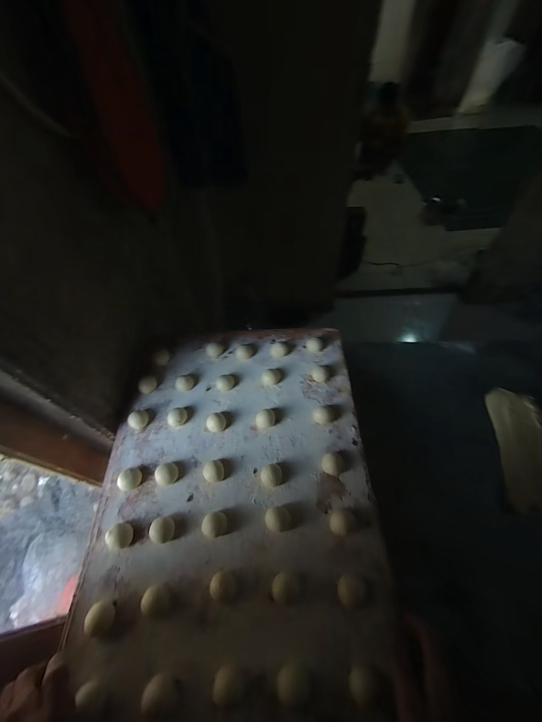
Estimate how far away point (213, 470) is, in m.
0.45
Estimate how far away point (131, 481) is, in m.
0.45
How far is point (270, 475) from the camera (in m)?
0.45
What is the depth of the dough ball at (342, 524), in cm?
42.3
